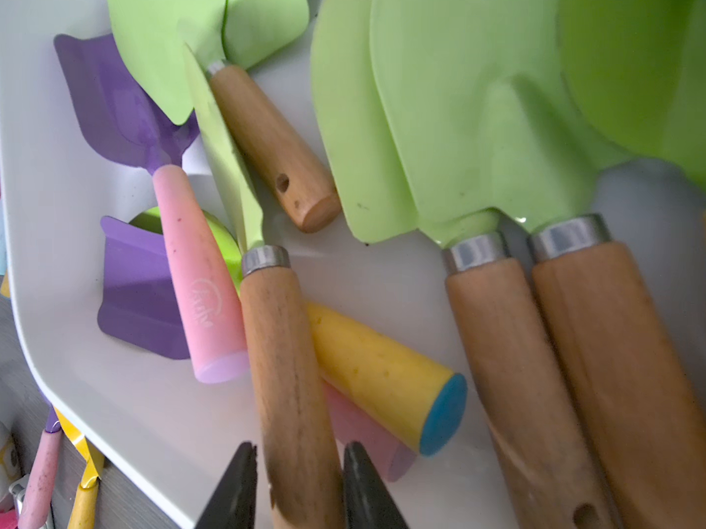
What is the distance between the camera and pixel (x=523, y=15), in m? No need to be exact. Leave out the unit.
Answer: 0.09
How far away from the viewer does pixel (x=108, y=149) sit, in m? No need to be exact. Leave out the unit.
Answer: 0.15
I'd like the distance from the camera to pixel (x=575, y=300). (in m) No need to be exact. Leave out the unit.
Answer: 0.09
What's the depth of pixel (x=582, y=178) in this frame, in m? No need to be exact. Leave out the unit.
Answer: 0.10
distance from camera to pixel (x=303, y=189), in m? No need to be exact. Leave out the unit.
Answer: 0.12
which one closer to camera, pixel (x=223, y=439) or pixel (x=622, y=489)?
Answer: pixel (x=622, y=489)
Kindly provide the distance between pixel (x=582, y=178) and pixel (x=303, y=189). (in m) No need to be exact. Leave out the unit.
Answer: 0.08
